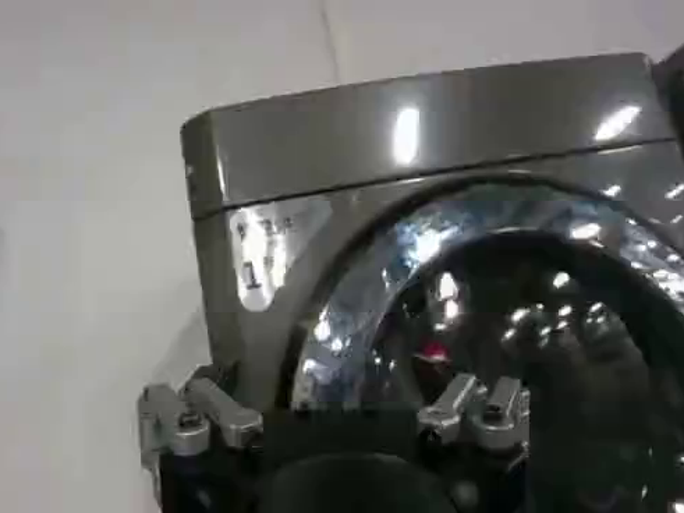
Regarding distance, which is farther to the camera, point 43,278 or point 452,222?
point 43,278

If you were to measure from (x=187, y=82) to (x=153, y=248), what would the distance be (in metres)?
0.47

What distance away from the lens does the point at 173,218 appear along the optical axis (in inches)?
45.12

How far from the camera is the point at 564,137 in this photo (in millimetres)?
617

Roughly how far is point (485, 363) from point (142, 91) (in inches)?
43.97

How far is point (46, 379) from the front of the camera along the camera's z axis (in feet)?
3.32

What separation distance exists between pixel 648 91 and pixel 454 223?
1.209ft

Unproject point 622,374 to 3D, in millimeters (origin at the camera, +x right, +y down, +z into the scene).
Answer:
(349, 148, 596)

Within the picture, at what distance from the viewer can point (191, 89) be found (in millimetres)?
1236

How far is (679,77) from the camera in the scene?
72.8 centimetres

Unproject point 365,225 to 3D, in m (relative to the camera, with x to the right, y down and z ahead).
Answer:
(0.027, -0.037, 0.555)

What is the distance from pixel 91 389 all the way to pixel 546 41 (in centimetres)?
161.8

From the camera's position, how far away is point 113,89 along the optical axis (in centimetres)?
120.1

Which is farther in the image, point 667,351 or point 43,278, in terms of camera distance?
point 43,278

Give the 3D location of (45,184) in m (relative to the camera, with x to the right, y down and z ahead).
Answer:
(-0.754, -0.182, 1.114)

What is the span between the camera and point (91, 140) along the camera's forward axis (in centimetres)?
115.9

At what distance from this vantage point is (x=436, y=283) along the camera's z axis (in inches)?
22.14

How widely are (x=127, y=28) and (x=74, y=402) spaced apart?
3.289 ft

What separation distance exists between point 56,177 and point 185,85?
418 millimetres

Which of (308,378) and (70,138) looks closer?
(308,378)

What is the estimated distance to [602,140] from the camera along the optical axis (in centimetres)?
62.9
